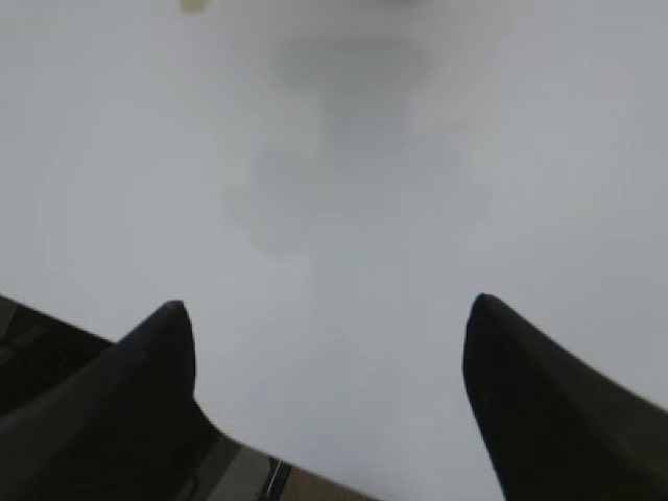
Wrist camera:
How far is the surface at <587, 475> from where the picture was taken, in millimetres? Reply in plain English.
The range from the camera to the surface at <587, 475> is 70 mm.
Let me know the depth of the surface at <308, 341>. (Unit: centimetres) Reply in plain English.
From the viewpoint of this photo, the surface at <308, 341> is 28.5 cm away.
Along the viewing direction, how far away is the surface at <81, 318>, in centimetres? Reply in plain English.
Looking through the camera, the surface at <81, 318> is about 28.5 cm away.
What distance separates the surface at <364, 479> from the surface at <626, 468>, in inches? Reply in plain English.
The segment joining the surface at <364, 479> and the surface at <626, 468> has a length of 9.6 in.
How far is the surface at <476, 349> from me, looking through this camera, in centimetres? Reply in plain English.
Measured from the camera, the surface at <476, 349> is 11.3 cm away.
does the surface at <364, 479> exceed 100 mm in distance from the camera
yes
